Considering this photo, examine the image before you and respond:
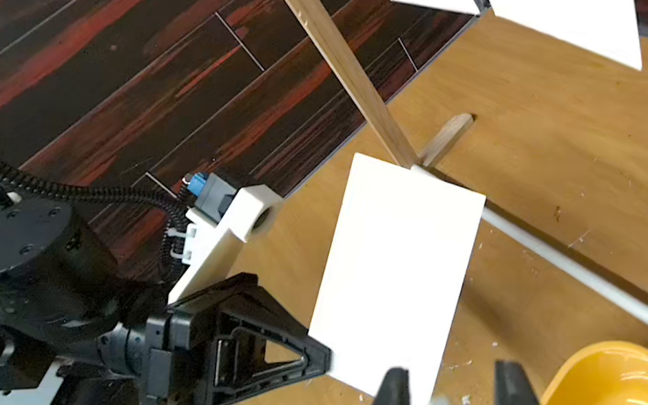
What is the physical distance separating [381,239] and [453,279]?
0.177ft

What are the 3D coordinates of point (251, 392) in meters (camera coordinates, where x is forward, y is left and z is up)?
(0.346, 0.041, -0.114)

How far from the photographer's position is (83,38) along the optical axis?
710mm

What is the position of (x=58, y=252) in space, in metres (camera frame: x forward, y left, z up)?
(0.326, 0.148, -0.023)

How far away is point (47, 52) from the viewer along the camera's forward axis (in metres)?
0.71

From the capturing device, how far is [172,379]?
0.33m

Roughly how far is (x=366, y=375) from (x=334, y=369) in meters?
0.02

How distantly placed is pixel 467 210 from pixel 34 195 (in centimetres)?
26.9

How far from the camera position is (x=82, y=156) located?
0.78 meters

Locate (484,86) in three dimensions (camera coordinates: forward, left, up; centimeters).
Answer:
(67.4, -25.1, 16.8)

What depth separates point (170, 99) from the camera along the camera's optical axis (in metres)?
0.79

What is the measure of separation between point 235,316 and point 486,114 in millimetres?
452

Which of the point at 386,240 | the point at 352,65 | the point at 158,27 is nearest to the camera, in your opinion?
the point at 386,240

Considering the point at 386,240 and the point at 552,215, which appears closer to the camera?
the point at 386,240

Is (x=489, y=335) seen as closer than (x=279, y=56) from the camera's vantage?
Yes

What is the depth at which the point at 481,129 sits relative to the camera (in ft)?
2.04

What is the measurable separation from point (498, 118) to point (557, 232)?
0.21 meters

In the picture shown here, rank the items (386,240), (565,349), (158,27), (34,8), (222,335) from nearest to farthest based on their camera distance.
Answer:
(386,240)
(222,335)
(565,349)
(34,8)
(158,27)

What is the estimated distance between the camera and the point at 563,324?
405mm

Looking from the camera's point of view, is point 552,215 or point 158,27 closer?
point 552,215

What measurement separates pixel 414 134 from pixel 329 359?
44.4 cm

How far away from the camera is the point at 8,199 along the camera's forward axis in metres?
0.35

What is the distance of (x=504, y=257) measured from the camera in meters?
0.48
